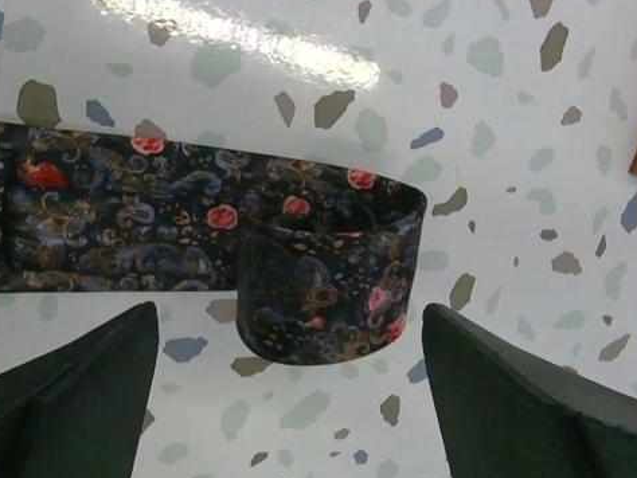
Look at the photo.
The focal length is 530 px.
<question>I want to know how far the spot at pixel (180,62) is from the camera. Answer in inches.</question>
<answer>7.7 inches</answer>
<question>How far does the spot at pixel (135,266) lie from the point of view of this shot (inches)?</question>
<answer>7.9 inches</answer>
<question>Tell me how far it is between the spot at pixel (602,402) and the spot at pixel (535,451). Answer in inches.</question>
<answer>0.5 inches</answer>
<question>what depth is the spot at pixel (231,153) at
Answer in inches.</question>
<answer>8.2 inches</answer>
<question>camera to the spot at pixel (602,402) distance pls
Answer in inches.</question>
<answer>3.2 inches</answer>
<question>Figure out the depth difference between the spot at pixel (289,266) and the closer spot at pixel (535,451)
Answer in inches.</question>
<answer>3.5 inches</answer>
